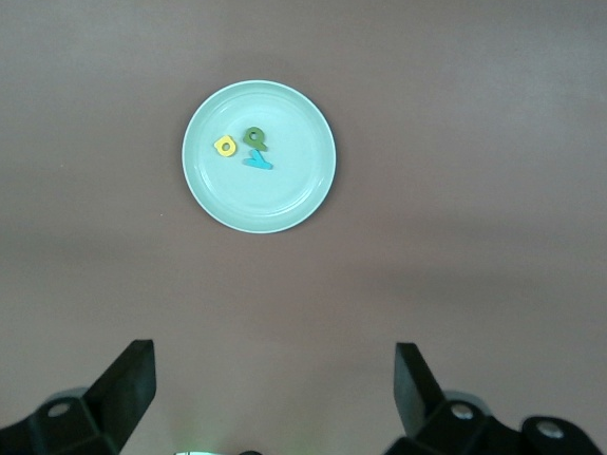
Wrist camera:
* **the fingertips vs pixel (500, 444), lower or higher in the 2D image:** higher
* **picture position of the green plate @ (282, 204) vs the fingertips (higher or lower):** higher
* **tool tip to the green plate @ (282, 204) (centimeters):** 40
